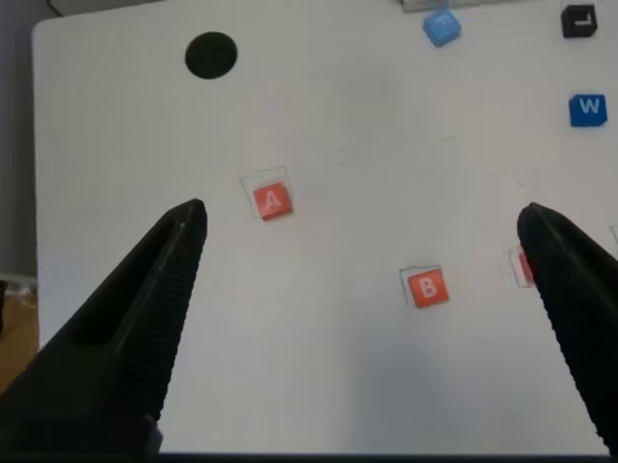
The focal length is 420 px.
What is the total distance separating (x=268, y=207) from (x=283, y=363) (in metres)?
0.149

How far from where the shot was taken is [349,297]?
40.3 cm

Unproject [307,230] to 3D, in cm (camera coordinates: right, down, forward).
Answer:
(-0.1, -0.1, 41.8)

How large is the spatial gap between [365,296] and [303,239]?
3.24 inches

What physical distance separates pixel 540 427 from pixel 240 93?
44.3cm

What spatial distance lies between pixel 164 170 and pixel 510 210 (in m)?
0.358

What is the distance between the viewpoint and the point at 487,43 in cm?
44.6

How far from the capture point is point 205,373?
0.397 metres

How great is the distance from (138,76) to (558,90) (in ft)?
1.498

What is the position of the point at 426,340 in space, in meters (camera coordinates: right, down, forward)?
(0.112, 0.103, 0.390)

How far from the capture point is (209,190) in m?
0.432

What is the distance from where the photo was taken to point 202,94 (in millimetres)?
455

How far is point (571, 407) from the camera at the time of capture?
14.55 inches

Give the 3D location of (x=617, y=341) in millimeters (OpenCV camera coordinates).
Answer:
(61, 22, 79)

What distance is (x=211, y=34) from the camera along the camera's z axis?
468 millimetres

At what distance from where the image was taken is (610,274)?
9.0cm

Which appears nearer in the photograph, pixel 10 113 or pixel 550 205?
pixel 550 205

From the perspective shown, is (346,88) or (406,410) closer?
(406,410)

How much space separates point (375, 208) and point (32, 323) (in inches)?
44.26

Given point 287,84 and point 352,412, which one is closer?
point 352,412

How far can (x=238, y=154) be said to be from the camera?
0.438 metres

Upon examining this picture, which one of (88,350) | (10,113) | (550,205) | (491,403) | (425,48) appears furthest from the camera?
(10,113)

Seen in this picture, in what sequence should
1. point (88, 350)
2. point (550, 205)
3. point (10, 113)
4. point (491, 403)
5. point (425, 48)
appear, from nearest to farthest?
point (88, 350), point (491, 403), point (550, 205), point (425, 48), point (10, 113)
